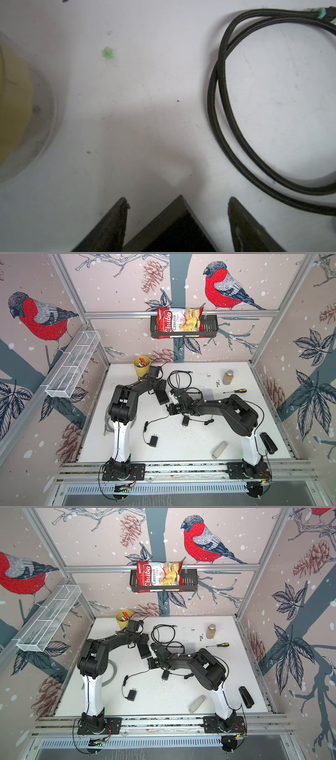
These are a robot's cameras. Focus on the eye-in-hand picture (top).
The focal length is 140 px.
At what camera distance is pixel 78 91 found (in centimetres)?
12.4

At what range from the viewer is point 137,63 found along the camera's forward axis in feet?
0.427

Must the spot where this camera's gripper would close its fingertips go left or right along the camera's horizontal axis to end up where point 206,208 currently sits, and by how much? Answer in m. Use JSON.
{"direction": "right", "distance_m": 0.026}

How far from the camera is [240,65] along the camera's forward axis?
0.444 ft

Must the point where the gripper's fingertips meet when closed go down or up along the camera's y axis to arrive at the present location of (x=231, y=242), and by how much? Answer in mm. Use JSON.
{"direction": "down", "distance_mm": 37}

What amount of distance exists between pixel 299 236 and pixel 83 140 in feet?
0.635

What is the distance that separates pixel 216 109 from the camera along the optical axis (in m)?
0.127

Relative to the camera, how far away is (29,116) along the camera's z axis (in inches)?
3.82

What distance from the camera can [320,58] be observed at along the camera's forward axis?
0.465ft

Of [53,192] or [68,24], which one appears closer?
[53,192]

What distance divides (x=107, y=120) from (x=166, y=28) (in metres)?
0.100

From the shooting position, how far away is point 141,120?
0.402 ft

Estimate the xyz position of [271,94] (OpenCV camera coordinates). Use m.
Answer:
(0.102, -0.029, 0.132)

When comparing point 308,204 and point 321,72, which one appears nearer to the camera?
point 308,204

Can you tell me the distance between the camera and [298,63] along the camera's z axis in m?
0.139

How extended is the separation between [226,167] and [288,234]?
0.237 feet

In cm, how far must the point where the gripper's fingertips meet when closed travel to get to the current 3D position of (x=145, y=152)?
4.4

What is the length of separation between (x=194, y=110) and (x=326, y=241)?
154mm

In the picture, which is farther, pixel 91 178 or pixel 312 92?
pixel 312 92

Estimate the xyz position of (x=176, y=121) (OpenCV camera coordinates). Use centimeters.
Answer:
(0.8, -0.4, 12.4)

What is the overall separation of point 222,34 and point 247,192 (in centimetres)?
14.2

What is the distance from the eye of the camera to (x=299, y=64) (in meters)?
0.139

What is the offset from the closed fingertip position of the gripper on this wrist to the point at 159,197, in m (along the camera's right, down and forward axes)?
(-0.012, 0.003, 0.019)

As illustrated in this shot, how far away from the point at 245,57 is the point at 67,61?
166mm

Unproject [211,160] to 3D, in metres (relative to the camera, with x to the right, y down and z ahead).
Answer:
(0.037, 0.028, 0.120)
